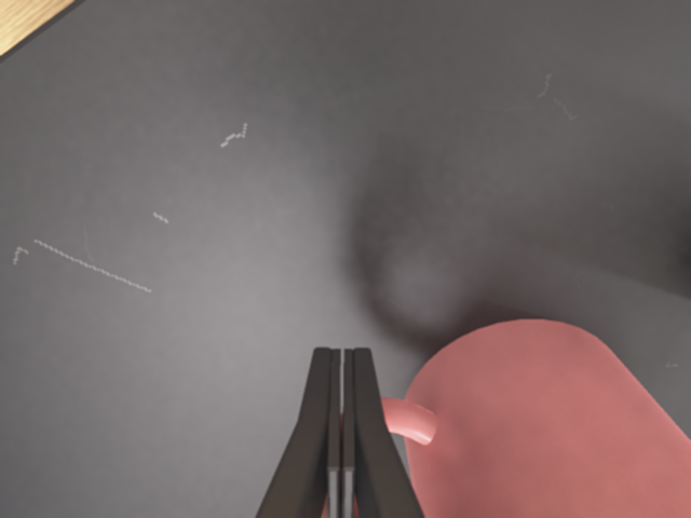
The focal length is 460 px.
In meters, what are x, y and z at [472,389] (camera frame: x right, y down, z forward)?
(0.038, 0.039, 0.139)

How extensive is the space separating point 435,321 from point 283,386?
0.060 metres

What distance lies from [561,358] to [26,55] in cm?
16.9

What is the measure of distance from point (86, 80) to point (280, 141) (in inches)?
2.05

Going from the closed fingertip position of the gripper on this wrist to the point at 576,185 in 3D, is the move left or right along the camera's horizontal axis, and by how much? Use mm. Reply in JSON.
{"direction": "right", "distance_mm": 69}

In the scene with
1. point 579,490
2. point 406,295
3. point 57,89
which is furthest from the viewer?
point 406,295

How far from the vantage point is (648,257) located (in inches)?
5.85

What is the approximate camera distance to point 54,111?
0.125 metres

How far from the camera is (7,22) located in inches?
30.38

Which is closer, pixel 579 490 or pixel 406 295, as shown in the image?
pixel 579 490

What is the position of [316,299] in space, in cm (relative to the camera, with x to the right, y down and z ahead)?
(-0.9, 1.3, 15.2)

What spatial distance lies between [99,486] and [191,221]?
126mm

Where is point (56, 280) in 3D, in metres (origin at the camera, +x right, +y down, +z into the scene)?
(-0.092, 0.007, 0.147)

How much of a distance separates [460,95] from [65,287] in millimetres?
134

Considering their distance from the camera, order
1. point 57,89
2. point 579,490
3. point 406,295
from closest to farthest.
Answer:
point 579,490 → point 57,89 → point 406,295

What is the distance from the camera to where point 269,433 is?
0.178 meters

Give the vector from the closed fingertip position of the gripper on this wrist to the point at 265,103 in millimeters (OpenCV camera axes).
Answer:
(-21, -74, 4)

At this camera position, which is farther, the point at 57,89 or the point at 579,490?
the point at 57,89

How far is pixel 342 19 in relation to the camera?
117mm

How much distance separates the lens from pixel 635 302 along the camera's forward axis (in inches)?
6.14

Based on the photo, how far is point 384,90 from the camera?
12.4cm

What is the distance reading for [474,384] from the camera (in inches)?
5.52

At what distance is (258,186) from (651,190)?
0.384 feet

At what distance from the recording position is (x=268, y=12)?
11.6 cm

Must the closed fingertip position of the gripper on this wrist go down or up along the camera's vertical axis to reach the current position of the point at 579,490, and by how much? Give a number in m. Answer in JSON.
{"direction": "down", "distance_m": 0.019}

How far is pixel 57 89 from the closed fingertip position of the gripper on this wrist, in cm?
10.7
